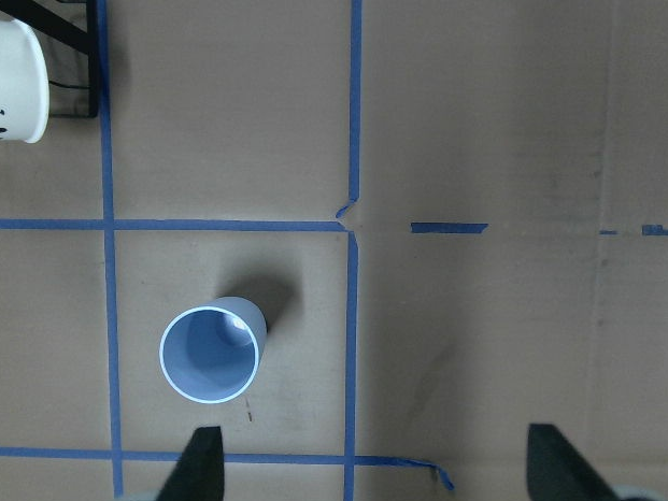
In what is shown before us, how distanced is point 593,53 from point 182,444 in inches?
21.78

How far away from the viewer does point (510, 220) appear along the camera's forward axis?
476 millimetres

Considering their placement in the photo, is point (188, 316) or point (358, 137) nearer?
point (188, 316)

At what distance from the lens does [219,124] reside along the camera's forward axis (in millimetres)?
475

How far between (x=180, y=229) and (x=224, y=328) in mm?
107

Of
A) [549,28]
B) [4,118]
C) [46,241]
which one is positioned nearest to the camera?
[4,118]

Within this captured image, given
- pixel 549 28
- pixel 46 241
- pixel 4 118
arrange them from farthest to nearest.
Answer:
pixel 46 241
pixel 549 28
pixel 4 118

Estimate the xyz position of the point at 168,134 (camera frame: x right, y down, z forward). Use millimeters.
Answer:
(-158, -111, 478)

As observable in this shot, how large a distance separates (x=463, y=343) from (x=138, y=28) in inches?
17.05

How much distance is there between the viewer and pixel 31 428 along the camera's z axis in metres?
0.515

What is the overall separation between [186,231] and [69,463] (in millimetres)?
275

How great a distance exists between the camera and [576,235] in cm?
47.5

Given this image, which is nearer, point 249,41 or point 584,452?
point 249,41

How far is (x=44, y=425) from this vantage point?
0.514 meters

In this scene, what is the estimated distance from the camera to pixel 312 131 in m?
0.473

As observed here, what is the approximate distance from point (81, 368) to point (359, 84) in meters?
0.395

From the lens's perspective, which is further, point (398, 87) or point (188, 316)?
point (398, 87)

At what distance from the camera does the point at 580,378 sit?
49.0cm

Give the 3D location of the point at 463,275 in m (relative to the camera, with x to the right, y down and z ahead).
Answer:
(0.126, 0.025, 0.483)

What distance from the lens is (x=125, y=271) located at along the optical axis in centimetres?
49.4

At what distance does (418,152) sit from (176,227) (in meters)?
0.245

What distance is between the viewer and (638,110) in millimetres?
460

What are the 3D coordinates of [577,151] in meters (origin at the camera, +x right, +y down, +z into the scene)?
(0.230, -0.094, 0.466)
